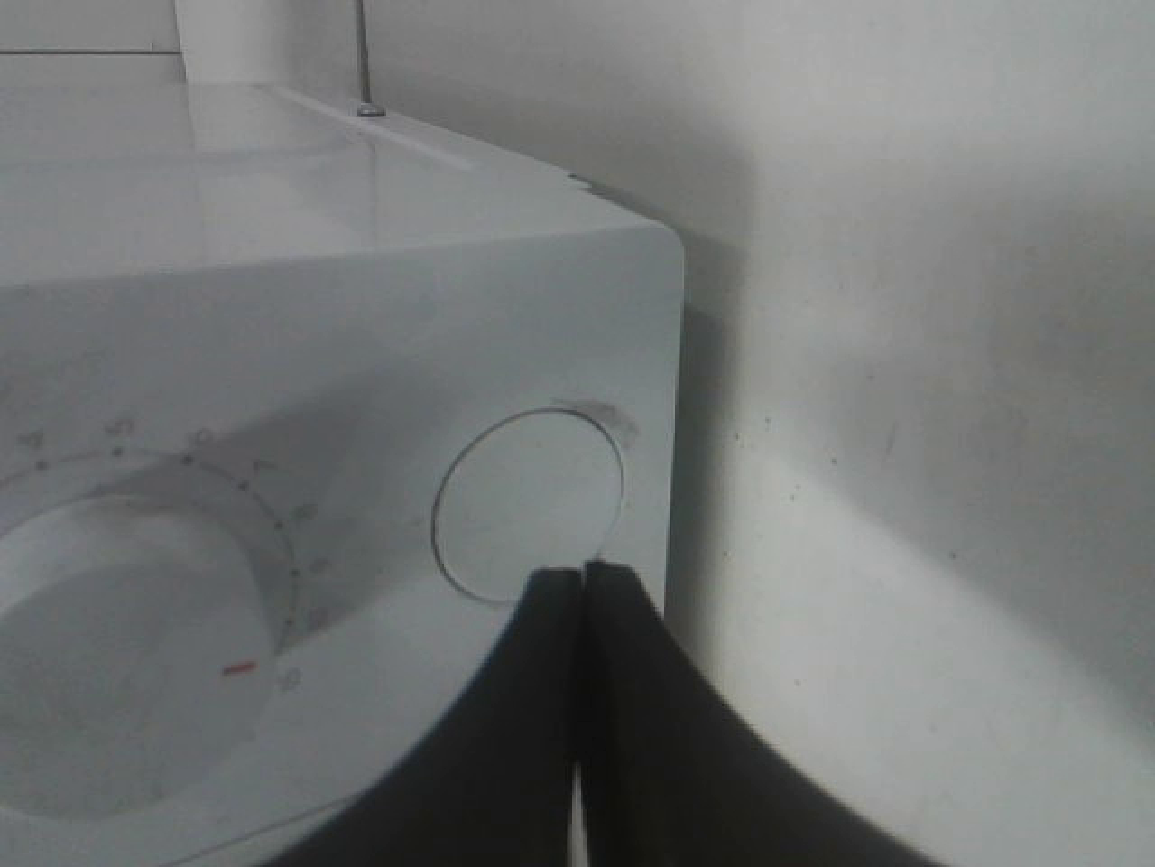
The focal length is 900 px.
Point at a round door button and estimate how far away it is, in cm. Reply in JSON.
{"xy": [527, 504], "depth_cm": 15.3}
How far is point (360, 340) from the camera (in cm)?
13.0
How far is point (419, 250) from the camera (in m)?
0.131
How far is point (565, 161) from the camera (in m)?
0.223
